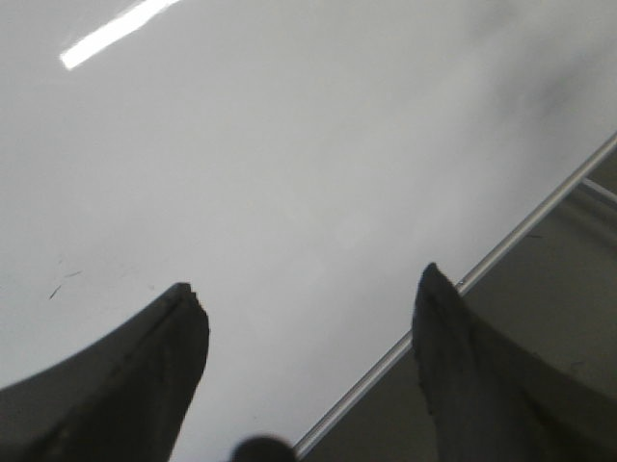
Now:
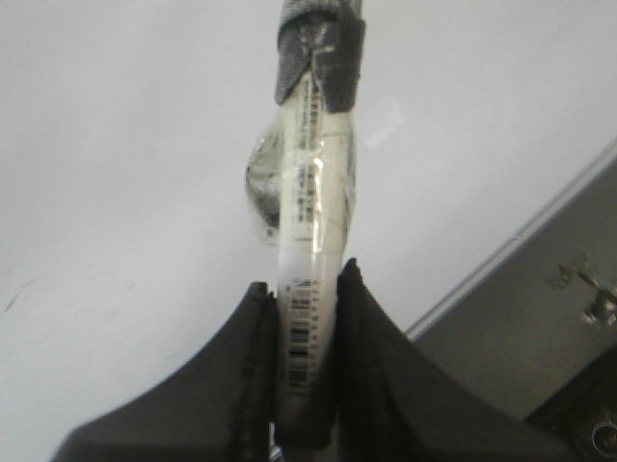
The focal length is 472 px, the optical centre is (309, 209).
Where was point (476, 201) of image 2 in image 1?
[418, 246]
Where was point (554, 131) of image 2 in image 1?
[469, 192]
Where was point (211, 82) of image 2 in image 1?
[219, 135]
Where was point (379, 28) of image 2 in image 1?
[335, 107]
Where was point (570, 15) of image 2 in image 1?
[466, 108]
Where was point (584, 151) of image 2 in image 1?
[495, 210]
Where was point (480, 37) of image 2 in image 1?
[405, 118]
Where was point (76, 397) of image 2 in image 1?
hidden
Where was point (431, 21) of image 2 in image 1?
[370, 105]
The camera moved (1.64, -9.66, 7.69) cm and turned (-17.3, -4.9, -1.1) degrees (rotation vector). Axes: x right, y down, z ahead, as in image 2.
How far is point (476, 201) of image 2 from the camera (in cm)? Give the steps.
Match in image 1: (418, 246)
Lens distortion: small
With the camera's turn undone = (418, 246) rotated by (17.3, 4.9, 1.1) degrees = (465, 103)
Disparity in y = 103 - 201 = -98 px
Pixels from centre = 103 - 209 = -106 px
Depth = (focal length * move down - pixels from centre * move ahead) / disparity = (472 * (-9.66) - (-106) * 7.69) / (-98) = (-4559.52 - (-815.14)) / (-98) = -3744.38 / (-98) = 38.2 cm
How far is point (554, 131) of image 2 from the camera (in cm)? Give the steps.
Match in image 1: (469, 192)
Lens distortion: small
With the camera's turn undone = (469, 192) rotated by (17.3, 4.9, 1.1) degrees = (529, 44)
Disparity in y = 44 - 131 = -87 px
Pixels from centre = 44 - 209 = -165 px
Depth = (focal length * move down - pixels from centre * move ahead) / disparity = (472 * (-9.66) - (-165) * 7.69) / (-87) = (-4559.52 - (-1268.85)) / (-87) = -3290.67 / (-87) = 37.8 cm
